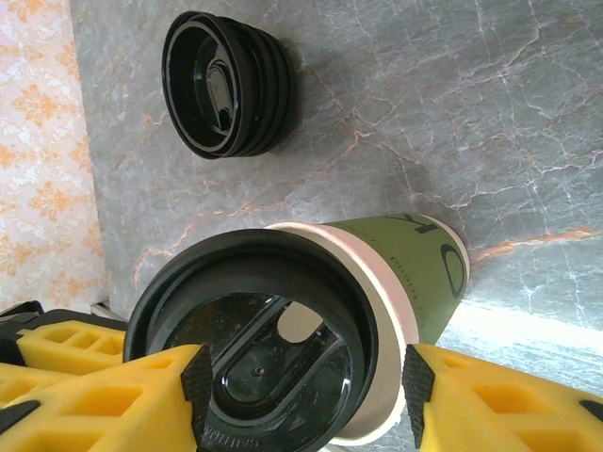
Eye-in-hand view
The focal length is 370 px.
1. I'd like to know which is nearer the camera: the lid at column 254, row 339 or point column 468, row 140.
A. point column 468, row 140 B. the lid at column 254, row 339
B
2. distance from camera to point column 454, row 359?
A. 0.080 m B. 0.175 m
A
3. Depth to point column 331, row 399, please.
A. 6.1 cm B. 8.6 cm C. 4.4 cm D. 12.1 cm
D
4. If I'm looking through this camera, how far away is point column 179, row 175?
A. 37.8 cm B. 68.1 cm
A
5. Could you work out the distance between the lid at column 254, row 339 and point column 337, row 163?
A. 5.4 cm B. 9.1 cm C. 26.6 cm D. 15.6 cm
D
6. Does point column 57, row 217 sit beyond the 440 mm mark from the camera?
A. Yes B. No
A
